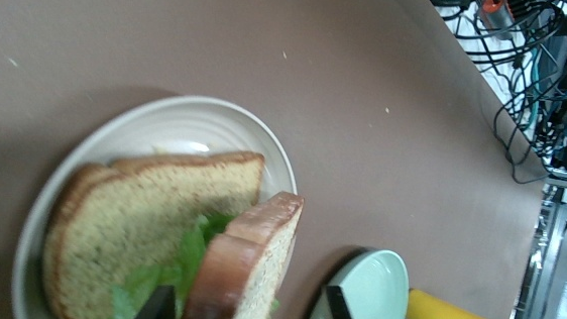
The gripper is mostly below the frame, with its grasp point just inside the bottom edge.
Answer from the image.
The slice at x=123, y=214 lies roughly 10 centimeters from the fingertips.
